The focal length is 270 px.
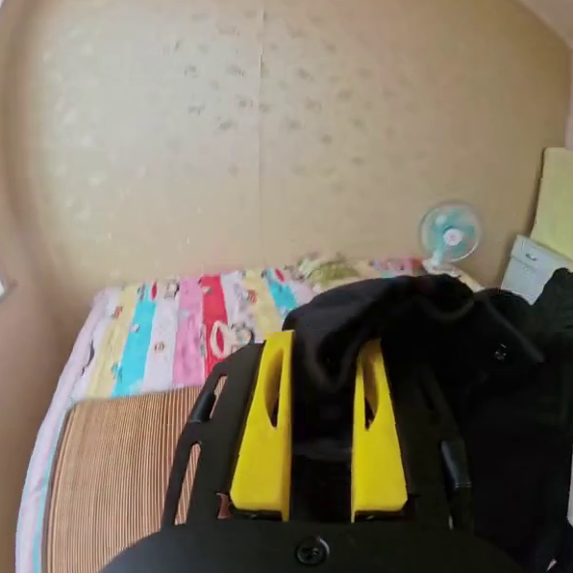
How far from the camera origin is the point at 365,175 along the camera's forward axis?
1.489 metres

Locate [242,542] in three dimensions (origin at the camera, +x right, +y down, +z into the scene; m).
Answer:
(-0.011, 0.051, 0.039)

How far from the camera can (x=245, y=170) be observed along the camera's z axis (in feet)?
4.490

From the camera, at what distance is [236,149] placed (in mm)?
1310

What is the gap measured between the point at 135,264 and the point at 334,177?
1.199m

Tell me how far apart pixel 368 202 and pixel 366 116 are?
50.2 cm

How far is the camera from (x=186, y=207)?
1384mm

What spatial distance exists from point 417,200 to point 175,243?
4.853ft

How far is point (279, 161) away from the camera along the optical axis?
138.1cm

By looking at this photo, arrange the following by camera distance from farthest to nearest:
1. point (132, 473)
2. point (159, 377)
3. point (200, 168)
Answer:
1. point (200, 168)
2. point (159, 377)
3. point (132, 473)

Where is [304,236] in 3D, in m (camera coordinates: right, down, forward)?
(0.099, -0.291, 1.590)

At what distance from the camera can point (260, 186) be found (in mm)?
1418

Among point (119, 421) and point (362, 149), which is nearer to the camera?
point (119, 421)

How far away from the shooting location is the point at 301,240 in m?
1.595

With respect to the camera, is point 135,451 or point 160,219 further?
point 160,219

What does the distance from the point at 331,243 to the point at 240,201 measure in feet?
1.908

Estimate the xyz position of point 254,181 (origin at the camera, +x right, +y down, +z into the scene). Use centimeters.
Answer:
(-17.5, -55.5, 140.2)

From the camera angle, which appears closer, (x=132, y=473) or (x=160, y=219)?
(x=132, y=473)

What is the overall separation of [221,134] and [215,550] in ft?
4.930

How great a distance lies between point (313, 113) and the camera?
1.296m

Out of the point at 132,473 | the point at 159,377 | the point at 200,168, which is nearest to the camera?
the point at 132,473

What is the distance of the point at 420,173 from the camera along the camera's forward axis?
5.018 feet

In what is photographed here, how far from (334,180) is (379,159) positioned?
0.302 m
